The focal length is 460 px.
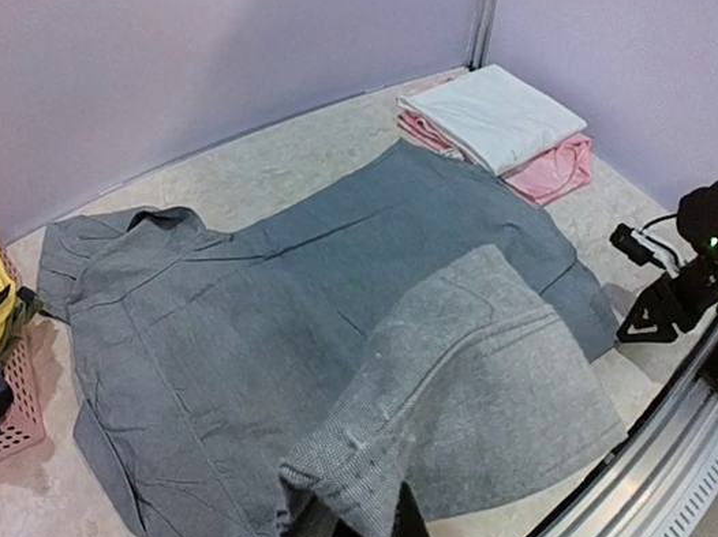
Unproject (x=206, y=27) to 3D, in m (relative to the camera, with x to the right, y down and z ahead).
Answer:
(-0.229, -0.355, 0.601)

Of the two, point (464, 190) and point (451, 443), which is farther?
point (464, 190)

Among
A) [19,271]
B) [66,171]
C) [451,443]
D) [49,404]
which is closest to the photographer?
[451,443]

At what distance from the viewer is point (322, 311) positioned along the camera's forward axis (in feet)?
1.731

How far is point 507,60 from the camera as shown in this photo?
36.01 inches

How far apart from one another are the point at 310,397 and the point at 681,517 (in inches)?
16.90

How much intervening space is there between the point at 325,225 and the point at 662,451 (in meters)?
0.511

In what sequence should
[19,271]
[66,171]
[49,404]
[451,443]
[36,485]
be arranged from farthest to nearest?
[66,171], [19,271], [49,404], [36,485], [451,443]

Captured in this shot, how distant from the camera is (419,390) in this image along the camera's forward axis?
0.294 feet

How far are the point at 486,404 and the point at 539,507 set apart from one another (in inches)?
14.94

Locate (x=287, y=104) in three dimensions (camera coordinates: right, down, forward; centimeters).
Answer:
(-12.9, -29.2, 78.6)

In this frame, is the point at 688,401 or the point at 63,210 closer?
the point at 688,401

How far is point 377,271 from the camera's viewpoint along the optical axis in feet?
1.865

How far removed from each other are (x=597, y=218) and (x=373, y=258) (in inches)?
14.18

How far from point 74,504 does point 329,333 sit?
0.341 meters

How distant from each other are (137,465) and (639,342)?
56.1 cm

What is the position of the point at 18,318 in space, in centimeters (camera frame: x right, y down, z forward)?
(-35.0, 5.2, 38.8)

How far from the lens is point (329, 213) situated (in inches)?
24.99

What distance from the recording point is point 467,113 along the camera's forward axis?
28.92 inches

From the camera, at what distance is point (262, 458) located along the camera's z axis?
405mm

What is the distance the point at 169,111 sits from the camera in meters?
0.658

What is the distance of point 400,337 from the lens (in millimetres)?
109

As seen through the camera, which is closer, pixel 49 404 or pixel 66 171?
pixel 49 404
